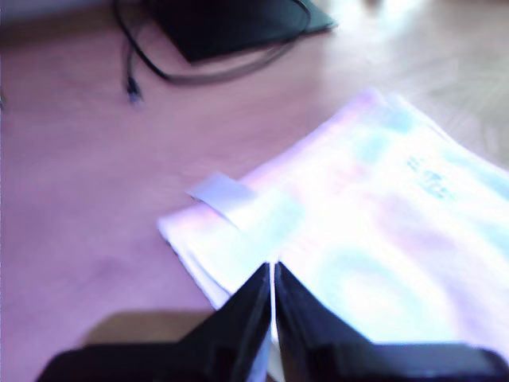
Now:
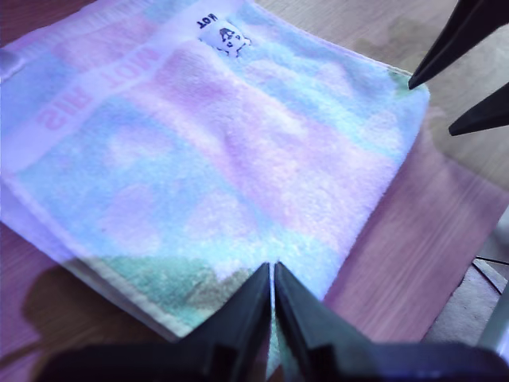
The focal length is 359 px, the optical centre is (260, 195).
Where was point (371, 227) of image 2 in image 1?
out of view
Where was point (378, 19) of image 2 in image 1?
out of view
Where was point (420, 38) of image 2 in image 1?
out of view
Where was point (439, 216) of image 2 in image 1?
out of view
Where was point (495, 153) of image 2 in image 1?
out of view
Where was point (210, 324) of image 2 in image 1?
on the gripper
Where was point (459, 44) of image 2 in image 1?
out of view
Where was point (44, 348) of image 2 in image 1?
out of view
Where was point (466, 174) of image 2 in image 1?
out of view
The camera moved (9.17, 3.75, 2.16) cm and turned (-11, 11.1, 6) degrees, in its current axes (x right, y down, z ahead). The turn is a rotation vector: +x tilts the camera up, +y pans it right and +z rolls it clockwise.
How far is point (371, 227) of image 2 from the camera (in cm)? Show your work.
Same point in image 1: out of view, so can't triangulate
Depth by eye ≈ 21.9 cm
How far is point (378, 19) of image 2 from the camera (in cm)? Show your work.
Same point in image 1: out of view, so can't triangulate
Depth by eye ≈ 32.6 cm
